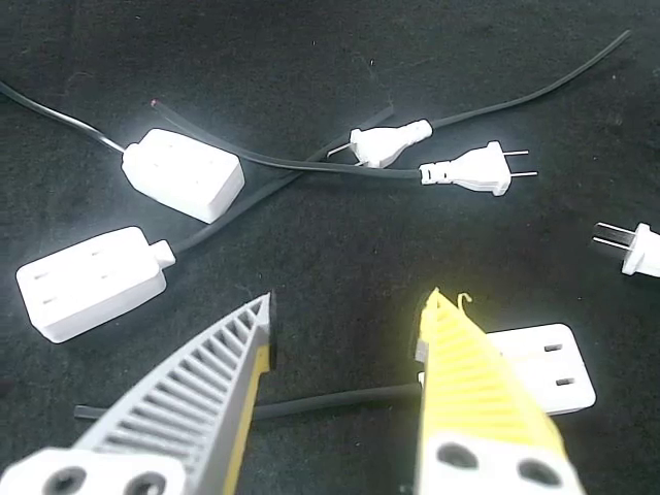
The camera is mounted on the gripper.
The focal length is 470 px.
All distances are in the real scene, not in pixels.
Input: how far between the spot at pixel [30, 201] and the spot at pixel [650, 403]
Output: Roughly 273 millimeters in a straight line.
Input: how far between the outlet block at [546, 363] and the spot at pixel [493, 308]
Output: Roughly 33 millimeters in a straight line.
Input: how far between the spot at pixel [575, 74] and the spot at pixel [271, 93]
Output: Roughly 163 millimeters in a straight line.
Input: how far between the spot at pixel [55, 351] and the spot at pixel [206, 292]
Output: Roughly 62 millimeters in a straight line.
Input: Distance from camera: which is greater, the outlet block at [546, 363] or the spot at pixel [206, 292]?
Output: The spot at pixel [206, 292] is further.
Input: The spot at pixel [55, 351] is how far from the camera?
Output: I'd say 186 millimeters.
